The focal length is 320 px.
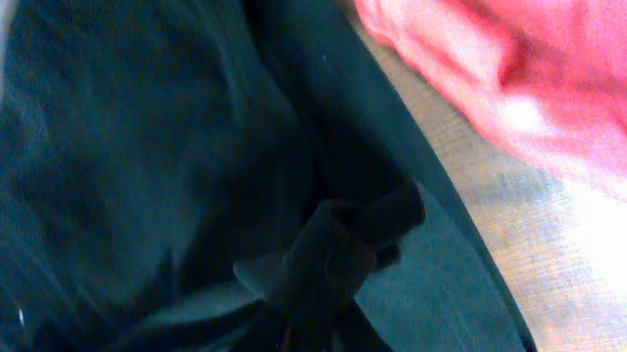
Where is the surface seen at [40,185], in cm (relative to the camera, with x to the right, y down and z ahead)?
(-19.9, 0.8, 23.2)

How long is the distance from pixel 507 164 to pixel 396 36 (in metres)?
0.06

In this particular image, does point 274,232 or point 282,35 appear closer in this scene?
point 282,35

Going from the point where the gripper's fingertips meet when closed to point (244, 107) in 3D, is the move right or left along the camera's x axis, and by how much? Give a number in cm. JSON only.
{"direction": "left", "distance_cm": 3.0}

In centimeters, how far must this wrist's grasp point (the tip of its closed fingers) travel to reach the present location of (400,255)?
5.9

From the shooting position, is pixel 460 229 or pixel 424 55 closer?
pixel 424 55

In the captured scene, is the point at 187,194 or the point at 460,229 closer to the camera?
the point at 460,229

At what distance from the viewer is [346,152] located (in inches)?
5.25

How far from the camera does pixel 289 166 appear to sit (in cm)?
14.7

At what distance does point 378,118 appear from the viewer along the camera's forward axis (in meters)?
0.12

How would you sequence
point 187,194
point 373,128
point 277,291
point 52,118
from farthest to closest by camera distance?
1. point 52,118
2. point 187,194
3. point 373,128
4. point 277,291

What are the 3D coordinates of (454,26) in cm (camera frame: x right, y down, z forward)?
(3.9, -4.0, 8.6)

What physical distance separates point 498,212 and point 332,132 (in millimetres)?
70

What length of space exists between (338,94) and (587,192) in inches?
3.57

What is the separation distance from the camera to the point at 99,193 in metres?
0.22

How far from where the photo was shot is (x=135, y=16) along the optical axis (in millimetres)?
152

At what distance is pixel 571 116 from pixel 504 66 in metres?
0.02

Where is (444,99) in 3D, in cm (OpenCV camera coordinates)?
(4.7, -2.7, 11.1)

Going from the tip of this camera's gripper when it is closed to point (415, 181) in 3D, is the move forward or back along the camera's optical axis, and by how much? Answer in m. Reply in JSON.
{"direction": "forward", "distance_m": 0.030}

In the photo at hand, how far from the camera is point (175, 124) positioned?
0.550 feet

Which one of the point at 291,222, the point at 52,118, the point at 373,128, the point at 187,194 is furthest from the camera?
the point at 52,118

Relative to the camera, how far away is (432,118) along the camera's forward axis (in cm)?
11.5

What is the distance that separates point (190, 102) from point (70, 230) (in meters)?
0.17

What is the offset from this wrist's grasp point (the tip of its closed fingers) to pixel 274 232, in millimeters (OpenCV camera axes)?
(-18, -5, 69)

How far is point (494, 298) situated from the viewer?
0.423 feet

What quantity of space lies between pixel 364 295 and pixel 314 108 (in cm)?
9.3

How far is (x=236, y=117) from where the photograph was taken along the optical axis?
0.15m
